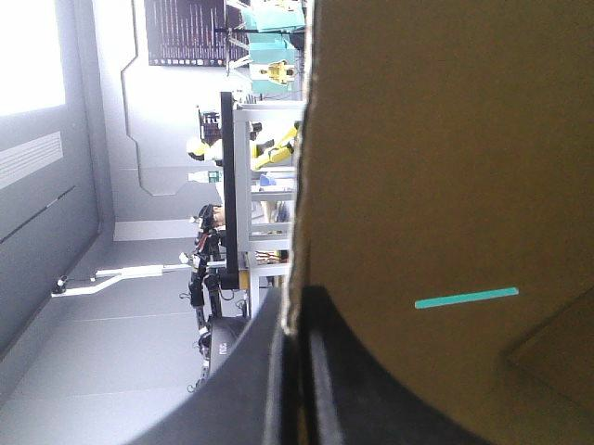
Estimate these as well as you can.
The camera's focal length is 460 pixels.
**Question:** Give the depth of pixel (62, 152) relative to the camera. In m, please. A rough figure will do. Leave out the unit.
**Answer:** 4.4

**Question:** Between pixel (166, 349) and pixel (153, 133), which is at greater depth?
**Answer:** pixel (153, 133)

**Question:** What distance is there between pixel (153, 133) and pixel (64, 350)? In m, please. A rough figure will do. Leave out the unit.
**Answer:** 2.4

